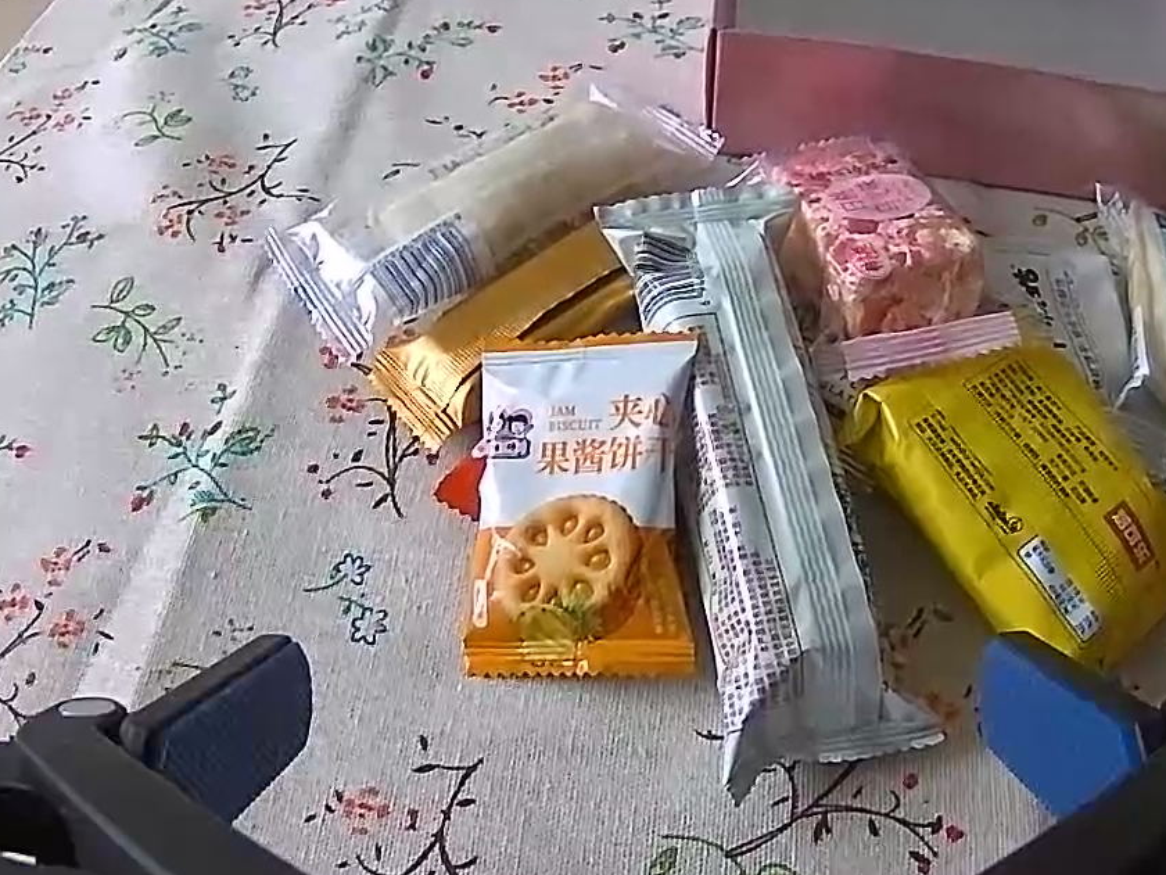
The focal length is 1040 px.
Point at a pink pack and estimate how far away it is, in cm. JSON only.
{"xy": [878, 251], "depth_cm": 22.5}
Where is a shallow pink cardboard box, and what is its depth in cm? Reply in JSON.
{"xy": [1033, 13], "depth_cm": 37.0}
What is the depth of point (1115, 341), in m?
0.25
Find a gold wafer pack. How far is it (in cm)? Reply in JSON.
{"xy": [563, 294], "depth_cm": 25.4}
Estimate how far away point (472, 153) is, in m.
0.29
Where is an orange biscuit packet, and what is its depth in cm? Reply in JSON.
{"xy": [570, 583], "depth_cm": 20.4}
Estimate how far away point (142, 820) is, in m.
0.07
